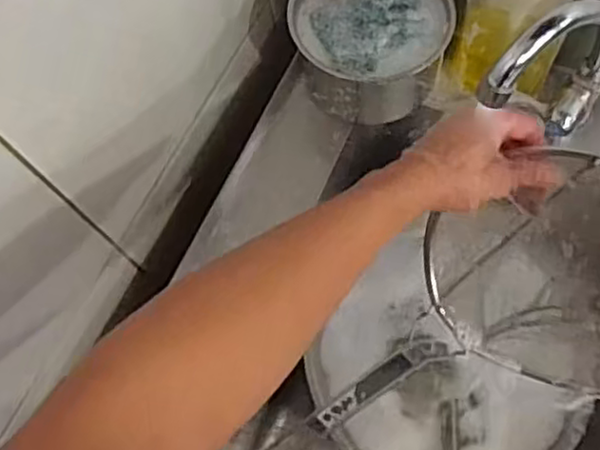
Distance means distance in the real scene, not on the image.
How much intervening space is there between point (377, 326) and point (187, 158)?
0.336 m

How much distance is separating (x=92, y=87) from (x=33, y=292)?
162 millimetres

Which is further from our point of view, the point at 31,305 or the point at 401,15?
the point at 401,15

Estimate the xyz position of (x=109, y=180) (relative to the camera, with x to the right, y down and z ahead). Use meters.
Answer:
(-0.154, -0.040, 0.575)

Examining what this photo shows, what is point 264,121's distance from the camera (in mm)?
701

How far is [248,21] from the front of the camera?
68.8cm

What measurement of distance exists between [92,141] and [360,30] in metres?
0.257

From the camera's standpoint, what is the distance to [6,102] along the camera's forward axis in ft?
1.381

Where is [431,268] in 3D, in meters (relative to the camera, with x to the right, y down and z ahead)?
(0.118, 0.036, 0.606)

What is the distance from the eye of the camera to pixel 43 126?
1.516 ft

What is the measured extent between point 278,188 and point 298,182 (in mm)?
27

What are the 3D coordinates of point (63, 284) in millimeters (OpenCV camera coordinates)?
(-186, 43, 578)

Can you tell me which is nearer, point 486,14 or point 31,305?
point 31,305

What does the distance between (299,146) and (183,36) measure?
0.190 metres

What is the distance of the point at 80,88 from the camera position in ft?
1.576

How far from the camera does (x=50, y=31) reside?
427 mm

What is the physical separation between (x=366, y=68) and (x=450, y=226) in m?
0.164

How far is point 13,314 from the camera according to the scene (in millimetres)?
530

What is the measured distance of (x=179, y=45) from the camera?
1.906 feet

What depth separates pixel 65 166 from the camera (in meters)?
0.506
